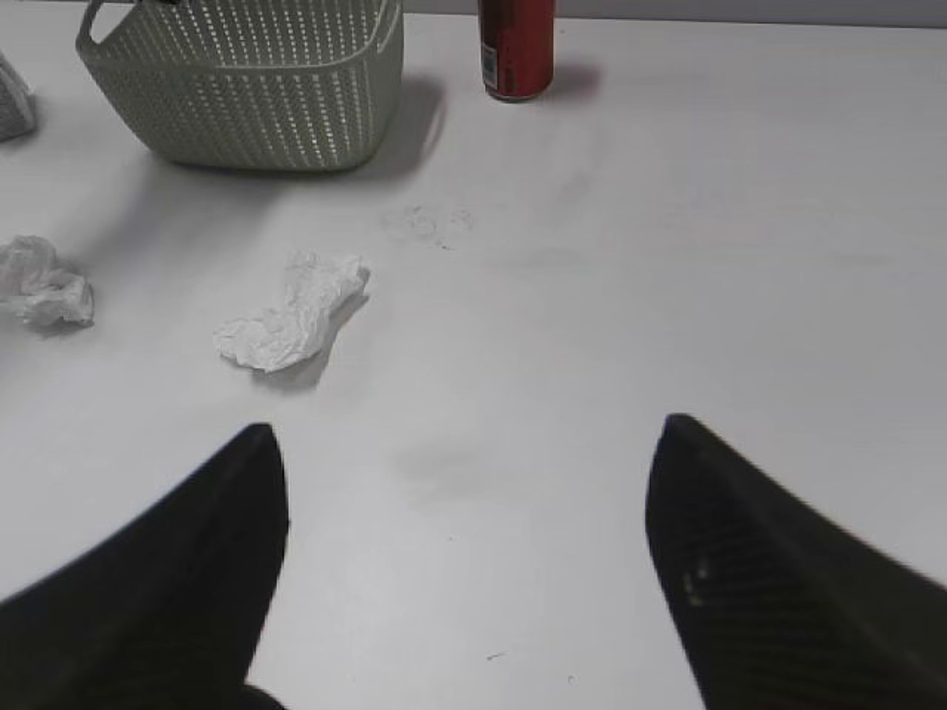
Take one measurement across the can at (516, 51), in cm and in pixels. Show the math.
True span ~ 5.3 cm
Edges: (481, 51), (552, 51)
Apparent span = 552 - 481 = 71 px
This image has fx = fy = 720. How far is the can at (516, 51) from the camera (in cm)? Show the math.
Distance from the camera = focal length * true span / apparent span = 720 * 5.3 / 71 = 53.7 cm
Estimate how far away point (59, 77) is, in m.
0.62
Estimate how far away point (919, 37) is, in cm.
57.4
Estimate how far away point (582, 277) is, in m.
0.43
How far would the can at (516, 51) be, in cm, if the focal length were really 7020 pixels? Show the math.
Distance from the camera = focal length * true span / apparent span = 7020 * 5.3 / 71 = 524.0 cm
